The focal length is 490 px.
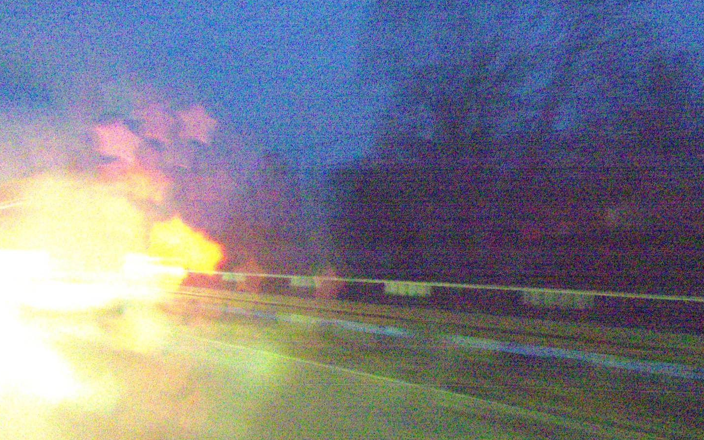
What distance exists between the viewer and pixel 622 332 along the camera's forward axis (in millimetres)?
20915

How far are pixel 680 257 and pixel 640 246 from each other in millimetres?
2013

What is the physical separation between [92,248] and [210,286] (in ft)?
5.40

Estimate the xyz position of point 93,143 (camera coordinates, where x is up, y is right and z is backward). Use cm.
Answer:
(84, -292, -548)

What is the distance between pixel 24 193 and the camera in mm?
6094

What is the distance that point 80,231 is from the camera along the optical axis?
17.3 feet

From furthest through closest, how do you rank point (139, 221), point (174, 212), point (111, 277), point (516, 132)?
point (516, 132) → point (174, 212) → point (139, 221) → point (111, 277)

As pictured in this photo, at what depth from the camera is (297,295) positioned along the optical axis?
7.92 m

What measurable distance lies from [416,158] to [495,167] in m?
5.50

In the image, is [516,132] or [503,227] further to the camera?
[503,227]

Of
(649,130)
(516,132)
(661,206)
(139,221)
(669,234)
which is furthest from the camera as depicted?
(649,130)

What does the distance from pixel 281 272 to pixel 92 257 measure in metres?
5.30

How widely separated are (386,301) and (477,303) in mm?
5452

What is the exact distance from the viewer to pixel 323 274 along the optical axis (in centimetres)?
957

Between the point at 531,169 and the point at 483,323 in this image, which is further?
the point at 531,169

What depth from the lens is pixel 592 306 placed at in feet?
77.2

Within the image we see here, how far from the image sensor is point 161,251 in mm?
6022

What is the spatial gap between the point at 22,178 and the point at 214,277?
2765 mm

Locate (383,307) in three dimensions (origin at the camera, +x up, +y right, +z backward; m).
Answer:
(-5.13, 1.88, -29.24)

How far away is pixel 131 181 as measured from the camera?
582cm

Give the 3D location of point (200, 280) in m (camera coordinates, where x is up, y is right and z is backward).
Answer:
(-0.79, -2.01, -6.41)

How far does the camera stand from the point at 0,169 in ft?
21.4
